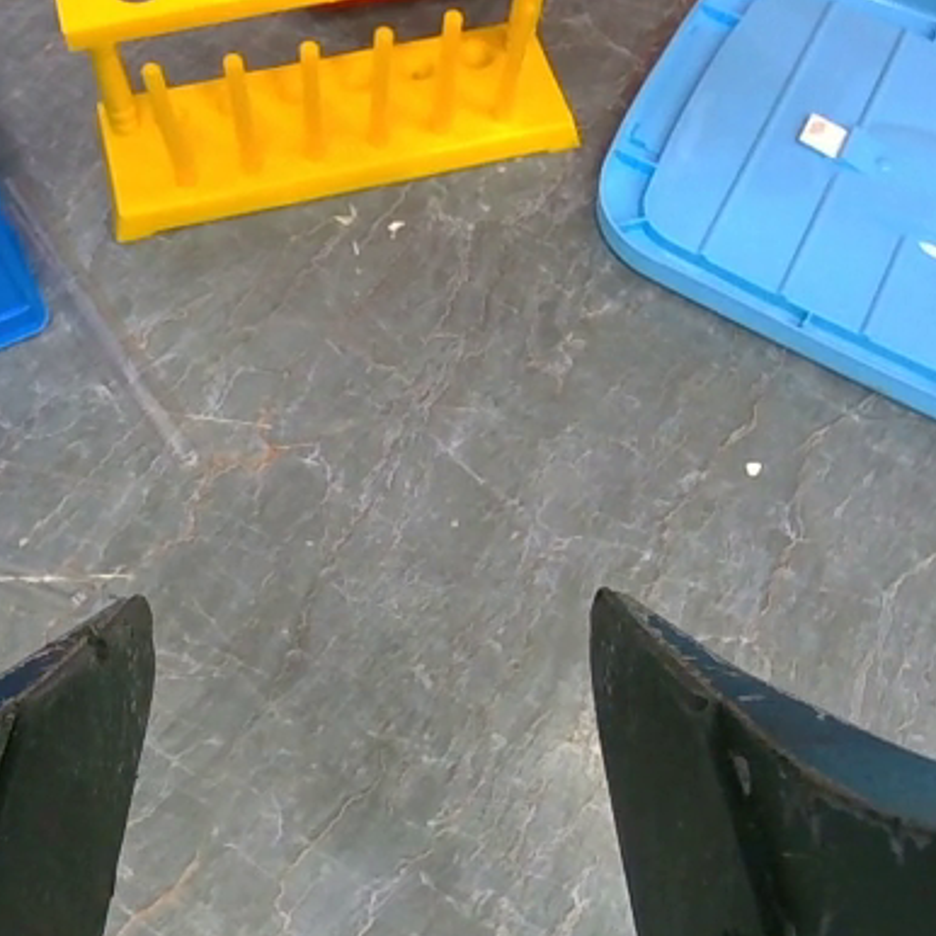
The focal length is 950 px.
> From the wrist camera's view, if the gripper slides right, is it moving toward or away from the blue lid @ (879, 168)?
Toward.
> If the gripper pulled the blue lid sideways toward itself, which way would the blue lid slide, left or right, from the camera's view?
Left.
